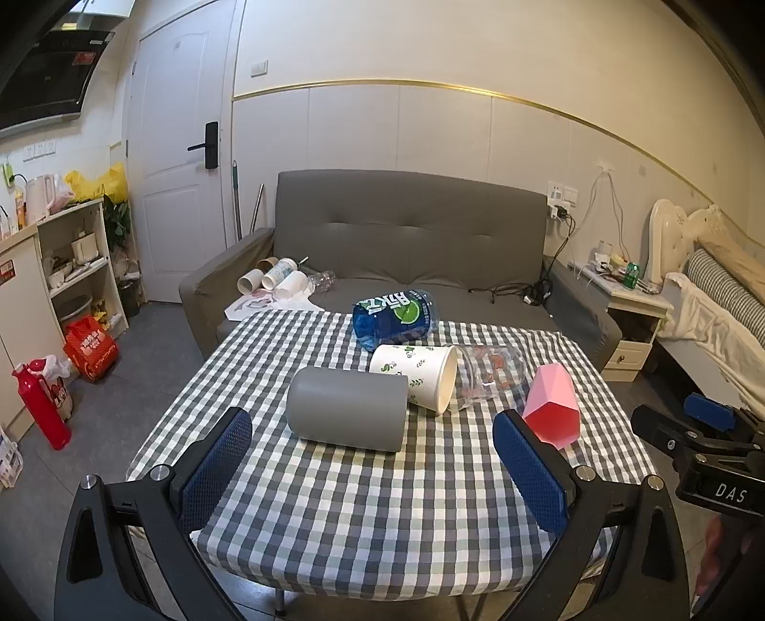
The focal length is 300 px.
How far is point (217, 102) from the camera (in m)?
1.000
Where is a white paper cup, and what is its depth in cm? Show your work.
Pixel: (429, 367)
Endpoints: (409, 400), (416, 345)
Apparent span = sqrt((416 - 409)**2 + (400 - 345)**2) = 55 px
Real span ~ 5.6 cm
Distance from the camera = focal length * real span / apparent span = 300 * 5.6 / 55 = 30.5 cm
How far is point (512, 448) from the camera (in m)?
0.089
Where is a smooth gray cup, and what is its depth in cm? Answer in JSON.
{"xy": [333, 406], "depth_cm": 23.4}
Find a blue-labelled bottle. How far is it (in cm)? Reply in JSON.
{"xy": [399, 317], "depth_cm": 38.8}
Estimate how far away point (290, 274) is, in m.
1.078
